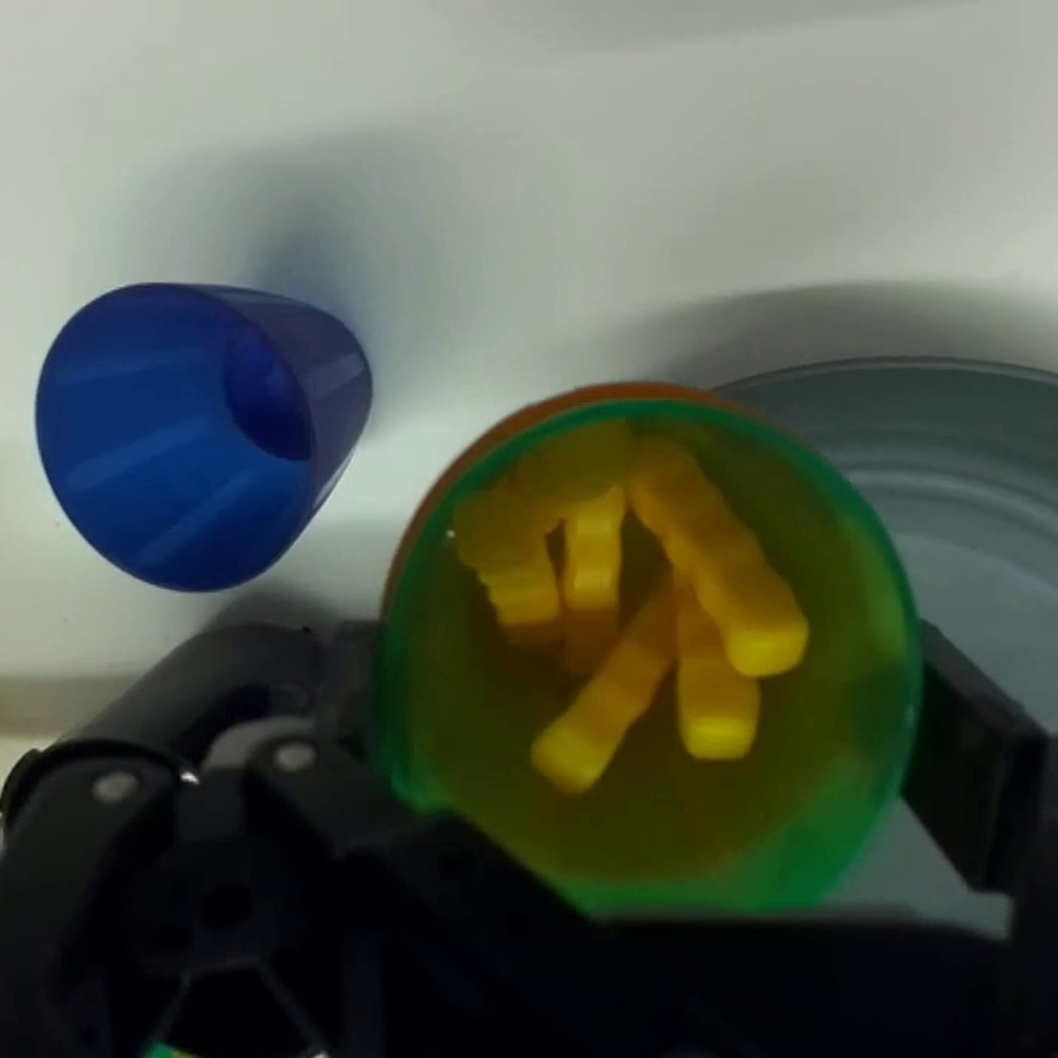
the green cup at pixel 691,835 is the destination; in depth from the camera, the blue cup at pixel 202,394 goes closer
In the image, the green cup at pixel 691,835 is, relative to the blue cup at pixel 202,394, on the right.
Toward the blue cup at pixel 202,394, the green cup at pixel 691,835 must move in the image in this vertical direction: up.
